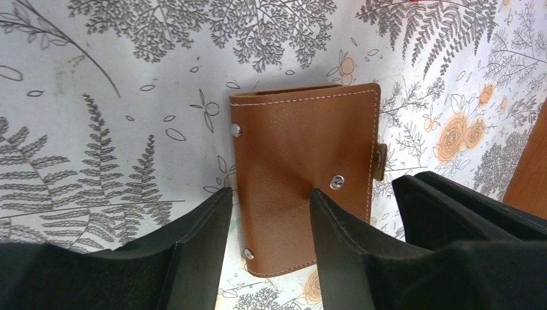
Which is closer to the camera if you compare the surface at (244, 127) and the surface at (434, 48)?
Answer:
surface at (244, 127)
What's the camera depth reading for the surface at (235, 119) (cm)? No need to be exact. Number only.
Answer:
13
how far away is the surface at (253, 168) from the camera in this shot
Use cm. No need to be exact. Number only.
Answer:
14
How far is the surface at (131, 191) located from the surface at (236, 92) (cm)? No need to be exact. Number only.
Answer:
7
dist the surface at (434, 48) to the surface at (235, 119) (cm)? No need to be exact. Number only.
Answer:
16
Judge whether the surface at (236, 92) lies more than 7.1 cm away from the camera. Reply YES or NO.
Answer:
YES
how far between the surface at (259, 224) and the surface at (253, 168)
Use cm. No need to be exact. Number only.
Answer:
3
Need the closer of the surface at (259, 224) and the surface at (131, 191) to the camera.
Answer:
surface at (131, 191)
